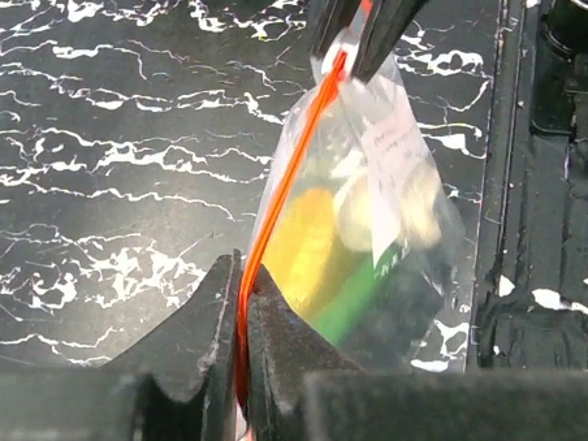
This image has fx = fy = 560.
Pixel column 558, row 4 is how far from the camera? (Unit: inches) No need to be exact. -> Approximately 17in.
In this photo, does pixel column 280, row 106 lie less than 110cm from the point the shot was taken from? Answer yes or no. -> Yes.
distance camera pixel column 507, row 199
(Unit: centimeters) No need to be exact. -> Approximately 44cm.
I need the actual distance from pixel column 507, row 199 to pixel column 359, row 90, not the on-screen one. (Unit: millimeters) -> Approximately 300mm.
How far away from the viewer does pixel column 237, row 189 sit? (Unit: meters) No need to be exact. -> Approximately 0.47m.
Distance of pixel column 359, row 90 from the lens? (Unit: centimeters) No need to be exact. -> Approximately 17cm.
